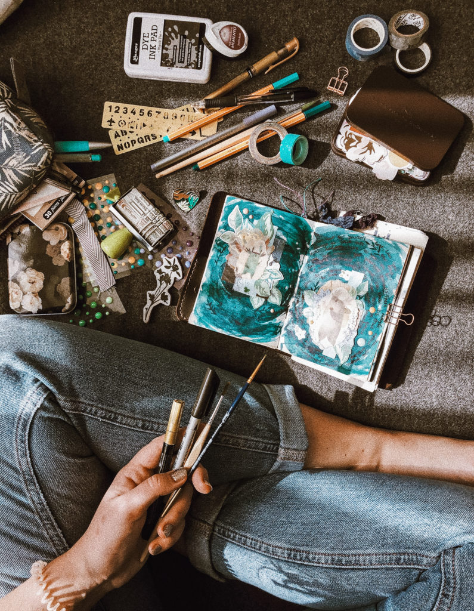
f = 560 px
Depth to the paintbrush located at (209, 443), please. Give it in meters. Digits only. 0.472
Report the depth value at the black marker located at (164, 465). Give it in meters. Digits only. 0.477
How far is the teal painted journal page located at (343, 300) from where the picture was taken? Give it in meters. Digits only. 0.587
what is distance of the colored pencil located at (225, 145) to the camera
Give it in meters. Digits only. 0.617
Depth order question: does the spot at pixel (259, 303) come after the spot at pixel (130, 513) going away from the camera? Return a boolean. true
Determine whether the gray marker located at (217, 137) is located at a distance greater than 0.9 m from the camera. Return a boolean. false
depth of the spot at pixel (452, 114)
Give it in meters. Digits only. 0.592
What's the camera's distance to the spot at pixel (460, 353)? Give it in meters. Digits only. 0.617
